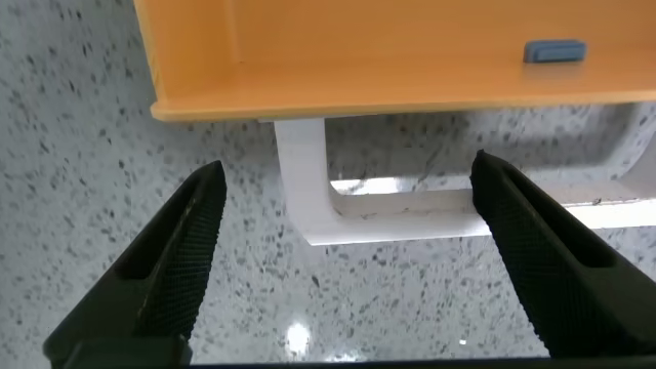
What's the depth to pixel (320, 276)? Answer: 161 millimetres
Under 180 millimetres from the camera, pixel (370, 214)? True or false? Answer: True
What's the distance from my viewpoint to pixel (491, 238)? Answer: 153 millimetres
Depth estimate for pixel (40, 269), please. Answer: 155 millimetres
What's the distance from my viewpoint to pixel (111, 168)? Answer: 133 millimetres
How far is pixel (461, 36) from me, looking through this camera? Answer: 115 millimetres
